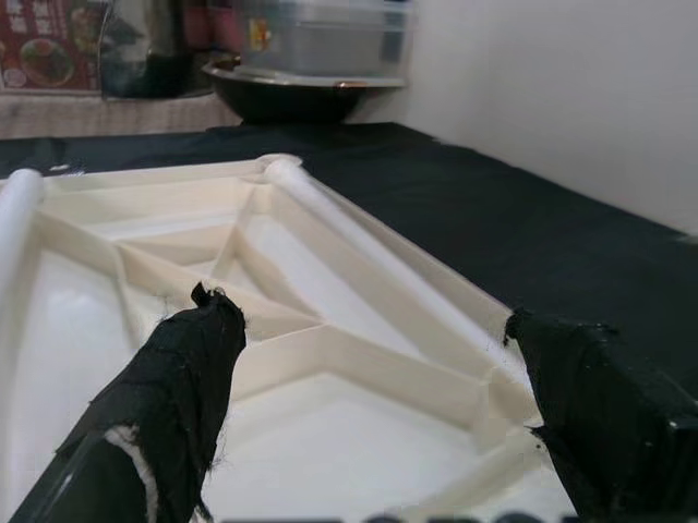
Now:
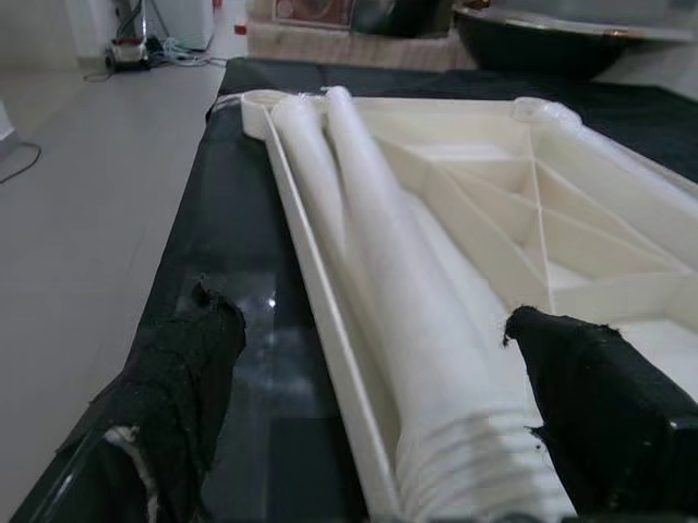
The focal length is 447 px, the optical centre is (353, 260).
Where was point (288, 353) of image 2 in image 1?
out of view
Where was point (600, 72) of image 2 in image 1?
[344, 116]
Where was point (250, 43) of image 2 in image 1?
out of view
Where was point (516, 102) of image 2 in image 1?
[256, 160]
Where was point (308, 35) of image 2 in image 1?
[51, 104]
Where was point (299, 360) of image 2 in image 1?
out of view
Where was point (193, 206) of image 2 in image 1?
out of view
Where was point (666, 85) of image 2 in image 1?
[399, 121]
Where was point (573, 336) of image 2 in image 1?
on the gripper
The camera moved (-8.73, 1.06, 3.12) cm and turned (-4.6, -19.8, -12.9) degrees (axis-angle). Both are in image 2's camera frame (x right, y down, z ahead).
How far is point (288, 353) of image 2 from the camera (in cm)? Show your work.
Match in image 1: out of view, so can't triangulate
Depth by eye: about 22.0 cm
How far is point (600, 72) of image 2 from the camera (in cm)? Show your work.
Match in image 1: (344, 116)
Lens distortion: small
With the camera's turn undone = (344, 116) rotated by (4.6, 19.8, 12.9) degrees = (546, 84)
Shift in x = 546 - 600 = -54 px
Pixels from centre = 546 - 353 = 193 px
Depth = (focal length * move right - pixels from centre * move ahead) / shift = (447 * (-8.73) - 193 * 3.12) / (-54) = (-3902.31 - 602.16) / (-54) = -4504.47 / (-54) = 83.4 cm
